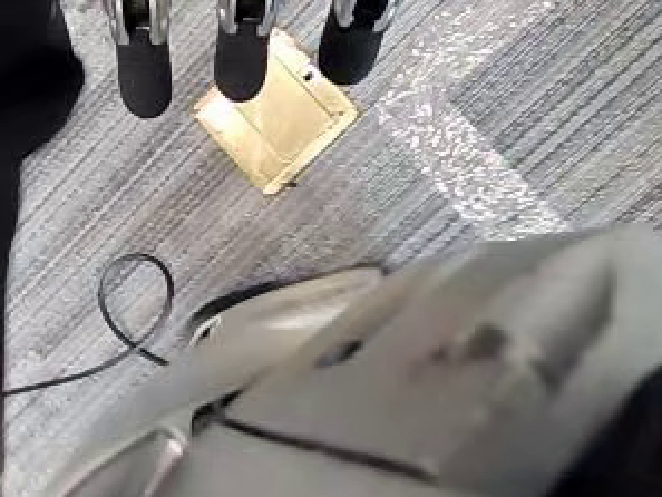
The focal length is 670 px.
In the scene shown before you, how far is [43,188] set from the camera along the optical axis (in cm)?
61.8

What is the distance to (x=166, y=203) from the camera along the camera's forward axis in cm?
60.6

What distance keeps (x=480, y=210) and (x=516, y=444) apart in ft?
1.660

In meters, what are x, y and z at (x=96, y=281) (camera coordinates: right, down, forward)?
(-0.223, 0.034, 0.619)

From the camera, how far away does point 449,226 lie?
0.585m

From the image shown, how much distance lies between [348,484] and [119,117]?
0.578 metres

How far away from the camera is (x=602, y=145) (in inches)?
22.45

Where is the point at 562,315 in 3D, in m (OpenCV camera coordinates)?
(0.023, 0.007, 0.074)

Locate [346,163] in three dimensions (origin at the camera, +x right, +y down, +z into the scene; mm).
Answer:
(12, -73, 588)

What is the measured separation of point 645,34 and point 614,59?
0.098ft

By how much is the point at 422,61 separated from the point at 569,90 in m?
0.120

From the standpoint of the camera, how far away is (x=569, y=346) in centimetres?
7.2

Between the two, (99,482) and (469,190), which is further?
(469,190)

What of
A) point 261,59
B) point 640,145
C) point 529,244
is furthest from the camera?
point 640,145

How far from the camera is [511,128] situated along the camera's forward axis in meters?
0.574

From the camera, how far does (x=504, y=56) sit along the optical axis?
56.9 cm

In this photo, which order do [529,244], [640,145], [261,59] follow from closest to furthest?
[529,244], [261,59], [640,145]

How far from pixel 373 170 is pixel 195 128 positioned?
167mm

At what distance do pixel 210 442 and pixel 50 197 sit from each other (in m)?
0.581

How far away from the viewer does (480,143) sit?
577 mm

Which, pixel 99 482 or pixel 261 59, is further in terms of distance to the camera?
pixel 261 59

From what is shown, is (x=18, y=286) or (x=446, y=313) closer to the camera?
(x=446, y=313)

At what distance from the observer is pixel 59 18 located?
0.187 ft
